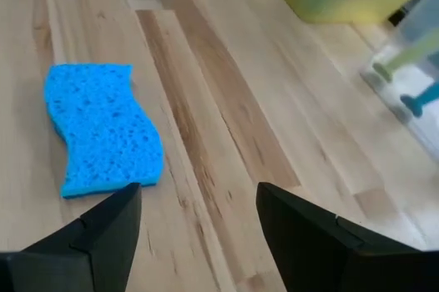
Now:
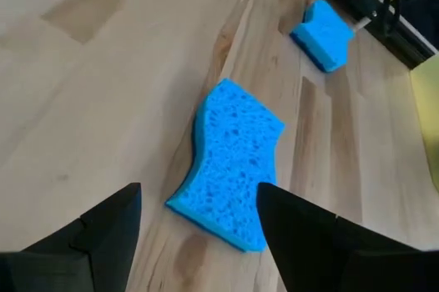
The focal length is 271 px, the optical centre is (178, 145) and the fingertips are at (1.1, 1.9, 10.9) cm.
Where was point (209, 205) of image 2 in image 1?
[94, 173]
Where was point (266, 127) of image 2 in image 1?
[113, 78]
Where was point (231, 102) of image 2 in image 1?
[68, 81]
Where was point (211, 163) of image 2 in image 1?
[77, 141]
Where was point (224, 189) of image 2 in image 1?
[101, 153]
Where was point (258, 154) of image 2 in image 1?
[117, 105]
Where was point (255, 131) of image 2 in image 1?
[104, 88]
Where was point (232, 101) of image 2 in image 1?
[68, 80]
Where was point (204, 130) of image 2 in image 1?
[56, 121]
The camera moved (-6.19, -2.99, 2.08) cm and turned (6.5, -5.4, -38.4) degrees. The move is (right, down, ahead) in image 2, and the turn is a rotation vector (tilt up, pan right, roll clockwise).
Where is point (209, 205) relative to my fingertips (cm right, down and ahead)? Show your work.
Match in image 1: (94, 173)
Lens distortion: small
Without the rotation = (94, 173) rotated by (-6.5, 5.4, 38.4) degrees = (110, 152)
Shift in x = 110 - 209 = -99 px
Pixels from centre = 110 - 178 = -68 px
Depth = (focal length * move right - pixels from centre * move ahead) / shift = (271 * (-6.19) - (-68) * 2.08) / (-99) = (-1677.49 - (-141.44)) / (-99) = -1536.05 / (-99) = 15.5 cm
Right of the camera = (x - centre x) * depth / focal length = (209 - 178) * 15.5 / 271 = 1.8 cm
Down from the camera = (y - centre y) * depth / focal length = (205 - 145) * 15.5 / 271 = 3.4 cm
Offset = (right, down, depth) - fingertips = (1.8, 3.4, 15.5) - (1.1, 1.9, 10.9) = (0.7, 1.5, 4.6) cm
Between the fingers? no
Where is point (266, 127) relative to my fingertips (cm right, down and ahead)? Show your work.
Match in image 1: (113, 78)
Lens distortion: small
Without the rotation = (113, 78) rotated by (-6.5, 5.4, 38.4) degrees = (183, 92)
Shift in x = 183 - 266 = -83 px
Pixels from centre = 183 - 178 = 5 px
Depth = (focal length * move right - pixels from centre * move ahead) / shift = (271 * (-6.19) - 5 * 2.08) / (-83) = (-1677.49 - 10.4) / (-83) = -1687.89 / (-83) = 20.3 cm
Right of the camera = (x - centre x) * depth / focal length = (266 - 178) * 20.3 / 271 = 6.6 cm
Down from the camera = (y - centre y) * depth / focal length = (127 - 145) * 20.3 / 271 = -1.3 cm
Offset = (right, down, depth) - fingertips = (6.6, -1.3, 20.3) - (1.1, 1.9, 10.9) = (5.5, -3.2, 9.4) cm
Between the fingers? no
